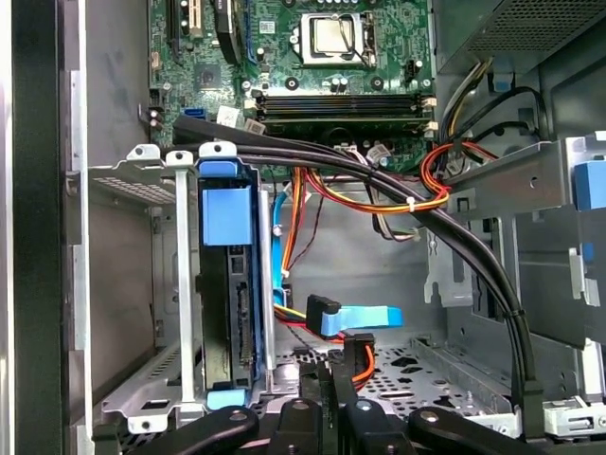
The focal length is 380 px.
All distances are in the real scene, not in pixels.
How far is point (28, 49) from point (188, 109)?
155mm

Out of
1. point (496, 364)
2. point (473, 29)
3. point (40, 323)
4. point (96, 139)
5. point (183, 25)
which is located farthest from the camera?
point (183, 25)

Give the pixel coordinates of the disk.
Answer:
[228, 294]

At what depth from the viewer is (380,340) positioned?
33.1 centimetres

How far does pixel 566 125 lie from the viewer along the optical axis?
31.7 centimetres

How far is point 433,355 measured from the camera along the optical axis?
0.274 meters

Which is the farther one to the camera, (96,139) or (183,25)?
(183,25)

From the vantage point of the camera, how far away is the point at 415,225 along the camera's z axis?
339 mm

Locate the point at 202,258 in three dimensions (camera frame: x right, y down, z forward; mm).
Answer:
(-47, 12, 175)

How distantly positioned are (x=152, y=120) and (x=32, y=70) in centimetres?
14.9

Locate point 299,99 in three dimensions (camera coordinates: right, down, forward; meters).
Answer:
(-0.003, -0.112, 0.315)

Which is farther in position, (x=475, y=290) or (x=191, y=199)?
(x=475, y=290)

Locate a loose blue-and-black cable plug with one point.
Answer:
[326, 316]

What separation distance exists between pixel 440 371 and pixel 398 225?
131 millimetres

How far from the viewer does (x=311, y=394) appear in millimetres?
130

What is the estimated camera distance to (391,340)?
1.088ft

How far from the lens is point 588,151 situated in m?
0.182

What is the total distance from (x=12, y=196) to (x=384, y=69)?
11.41 inches

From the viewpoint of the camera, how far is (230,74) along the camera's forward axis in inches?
12.56
